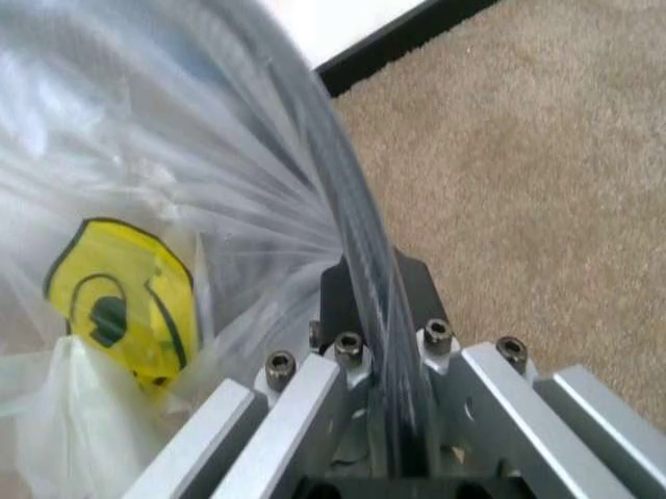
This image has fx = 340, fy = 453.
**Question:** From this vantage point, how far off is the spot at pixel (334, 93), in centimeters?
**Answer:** 51.4 centimeters

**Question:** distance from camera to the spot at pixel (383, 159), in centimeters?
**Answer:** 46.9 centimeters

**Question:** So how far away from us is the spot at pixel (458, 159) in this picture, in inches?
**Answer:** 17.2 inches

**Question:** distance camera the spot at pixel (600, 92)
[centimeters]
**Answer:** 40.9 centimeters

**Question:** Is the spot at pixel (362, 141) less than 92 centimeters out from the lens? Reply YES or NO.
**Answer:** YES

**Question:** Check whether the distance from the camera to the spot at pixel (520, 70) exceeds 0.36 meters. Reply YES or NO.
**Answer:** YES

